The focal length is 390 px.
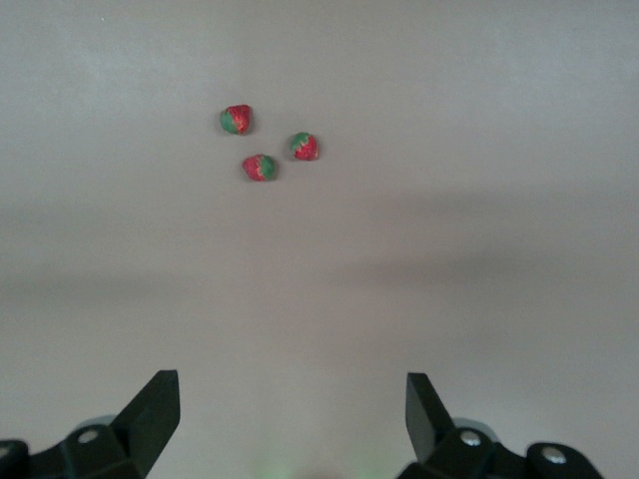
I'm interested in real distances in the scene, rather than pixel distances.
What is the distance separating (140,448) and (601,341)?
0.67 meters

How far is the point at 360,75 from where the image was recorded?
448mm

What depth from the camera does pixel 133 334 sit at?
0.53 meters

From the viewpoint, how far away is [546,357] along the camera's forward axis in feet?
1.91

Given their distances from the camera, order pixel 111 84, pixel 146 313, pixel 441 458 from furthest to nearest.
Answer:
pixel 146 313 > pixel 111 84 > pixel 441 458

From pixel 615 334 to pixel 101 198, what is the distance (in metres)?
0.75

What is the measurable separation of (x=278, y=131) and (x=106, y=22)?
216mm

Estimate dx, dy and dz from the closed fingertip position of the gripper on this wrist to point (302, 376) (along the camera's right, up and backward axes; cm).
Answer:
(-1.9, -14.0, -40.4)

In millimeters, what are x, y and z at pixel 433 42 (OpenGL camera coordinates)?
(129, 229, -442)

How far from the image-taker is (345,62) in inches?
17.45

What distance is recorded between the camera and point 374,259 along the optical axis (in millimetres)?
519

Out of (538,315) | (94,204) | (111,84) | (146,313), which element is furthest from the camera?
(538,315)

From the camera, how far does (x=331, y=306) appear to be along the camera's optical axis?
1.758 ft

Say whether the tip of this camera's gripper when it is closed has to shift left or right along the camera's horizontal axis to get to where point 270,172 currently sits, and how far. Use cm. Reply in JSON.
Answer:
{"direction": "left", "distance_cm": 5.0}

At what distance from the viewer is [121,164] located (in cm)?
46.3

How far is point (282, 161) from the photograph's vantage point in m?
0.47

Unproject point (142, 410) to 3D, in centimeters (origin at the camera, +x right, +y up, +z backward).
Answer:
(-5.6, -5.2, -11.8)

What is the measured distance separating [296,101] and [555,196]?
35.9 centimetres

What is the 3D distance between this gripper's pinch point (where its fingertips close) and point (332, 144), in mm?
355

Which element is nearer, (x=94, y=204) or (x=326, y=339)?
(x=94, y=204)

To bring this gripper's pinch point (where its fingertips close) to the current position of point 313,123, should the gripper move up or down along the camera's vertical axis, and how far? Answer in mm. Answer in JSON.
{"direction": "up", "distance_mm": 201}

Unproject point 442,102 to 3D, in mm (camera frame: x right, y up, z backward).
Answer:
(145, 167, -462)

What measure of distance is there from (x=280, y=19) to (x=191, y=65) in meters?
0.11

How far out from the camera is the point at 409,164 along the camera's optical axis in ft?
1.58

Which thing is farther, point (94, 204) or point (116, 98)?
point (94, 204)

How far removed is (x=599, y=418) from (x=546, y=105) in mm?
513
